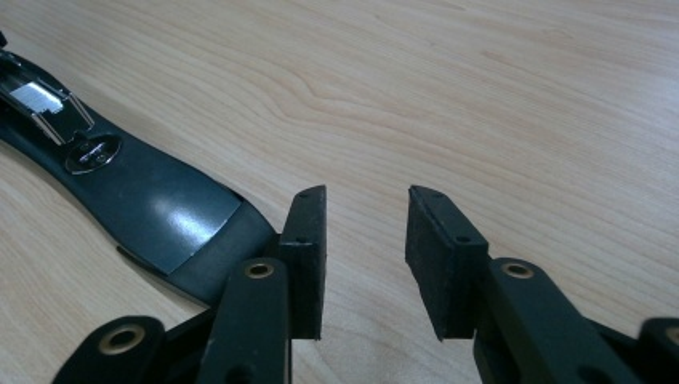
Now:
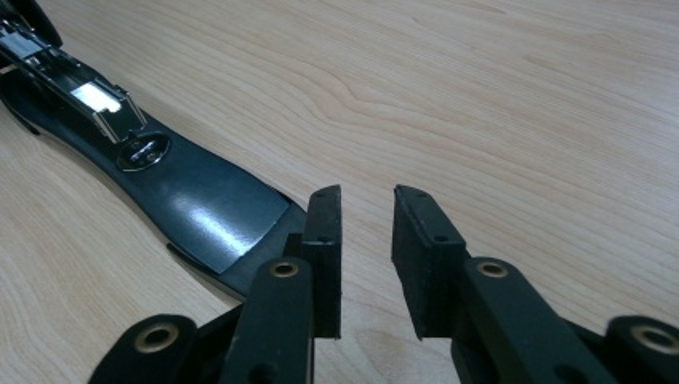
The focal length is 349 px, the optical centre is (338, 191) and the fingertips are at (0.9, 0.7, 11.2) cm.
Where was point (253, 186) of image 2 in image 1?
[206, 185]
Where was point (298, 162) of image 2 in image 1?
[255, 160]
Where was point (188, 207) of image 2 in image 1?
[138, 208]
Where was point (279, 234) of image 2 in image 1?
[230, 232]
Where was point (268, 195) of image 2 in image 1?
[220, 193]
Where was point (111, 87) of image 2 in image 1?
[54, 87]
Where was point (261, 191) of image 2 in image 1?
[214, 189]
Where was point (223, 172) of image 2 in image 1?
[176, 172]
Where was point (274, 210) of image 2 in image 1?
[226, 209]
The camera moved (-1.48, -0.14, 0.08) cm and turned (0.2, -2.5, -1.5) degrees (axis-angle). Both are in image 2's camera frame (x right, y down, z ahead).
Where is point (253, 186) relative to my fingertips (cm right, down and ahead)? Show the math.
Same point in image 1: (206, 185)
Lens distortion: small
Without the rotation = (206, 185) rotated by (-0.2, 2.5, 1.5) degrees = (223, 183)
Shift in x = 223 - 253 = -30 px
Pixels from centre = 223 - 338 = -115 px
Depth = (focal length * move right - pixels from centre * move ahead) / shift = (349 * (-1.48) - (-115) * 0.08) / (-30) = (-516.52 - (-9.2)) / (-30) = -507.32 / (-30) = 16.9 cm
Right of the camera = (x - centre x) * depth / focal length = (253 - 338) * 16.9 / 349 = -4.1 cm
Down from the camera = (y - centre y) * depth / focal length = (186 - 191) * 16.9 / 349 = -0.2 cm
From the fingertips = (right, down, depth) - fingertips = (-4.1, -0.2, 16.9) - (0.9, 0.7, 11.2) = (-5.0, -0.9, 5.7) cm
Between the fingers? no
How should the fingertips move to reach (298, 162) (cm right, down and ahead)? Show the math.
Same point in image 1: (255, 160)
Lens distortion: small
Without the rotation = (255, 160) rotated by (-0.2, 2.5, 1.5) degrees = (272, 160)
Shift in x = 272 - 298 = -26 px
Pixels from centre = 272 - 338 = -66 px
Depth = (focal length * move right - pixels from centre * move ahead) / shift = (349 * (-1.48) - (-66) * 0.08) / (-26) = (-516.52 - (-5.28)) / (-26) = -511.24 / (-26) = 19.7 cm
Right of the camera = (x - centre x) * depth / focal length = (298 - 338) * 19.7 / 349 = -2.3 cm
Down from the camera = (y - centre y) * depth / focal length = (162 - 191) * 19.7 / 349 = -1.6 cm
From the fingertips = (right, down, depth) - fingertips = (-2.3, -1.6, 19.7) - (0.9, 0.7, 11.2) = (-3.2, -2.3, 8.5) cm
Between the fingers? no
